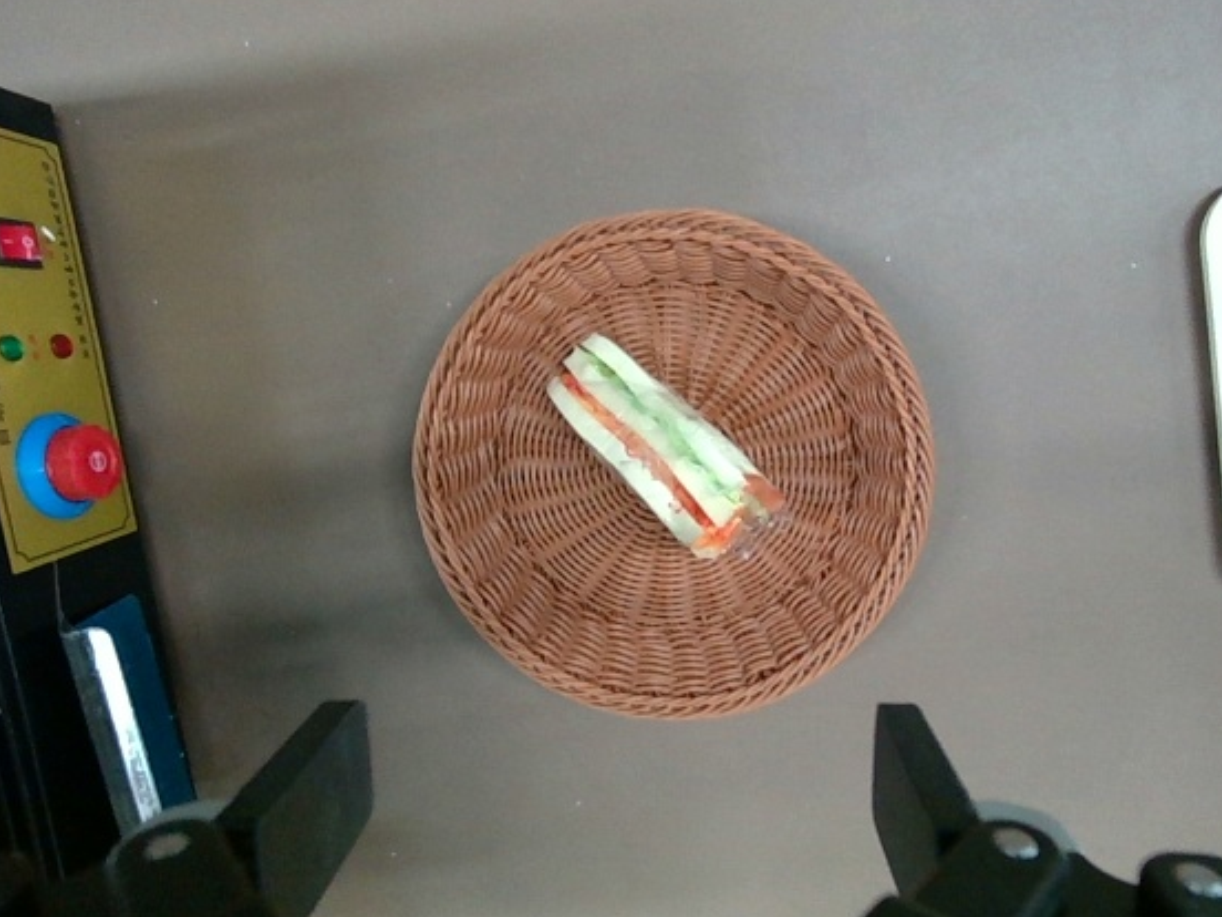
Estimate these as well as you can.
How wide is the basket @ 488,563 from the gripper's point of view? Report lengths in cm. 29.5
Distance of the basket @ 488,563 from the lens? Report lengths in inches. 20.4
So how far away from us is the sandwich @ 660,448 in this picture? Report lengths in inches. 18.0
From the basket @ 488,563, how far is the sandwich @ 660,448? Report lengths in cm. 14.1
